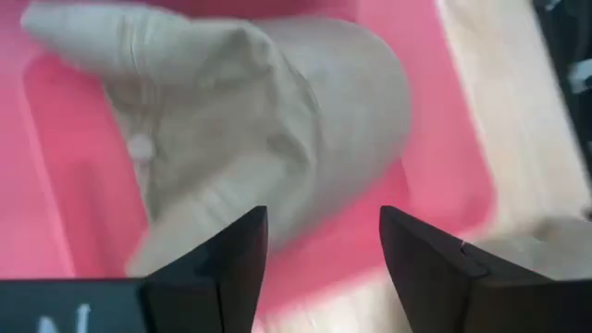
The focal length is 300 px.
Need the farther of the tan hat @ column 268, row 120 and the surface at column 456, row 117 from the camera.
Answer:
The surface at column 456, row 117, by depth.
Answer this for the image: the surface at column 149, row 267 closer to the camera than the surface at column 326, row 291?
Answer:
yes
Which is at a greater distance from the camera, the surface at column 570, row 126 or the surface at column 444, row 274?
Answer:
My answer is the surface at column 570, row 126.
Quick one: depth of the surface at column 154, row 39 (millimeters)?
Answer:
Looks like 139 mm.
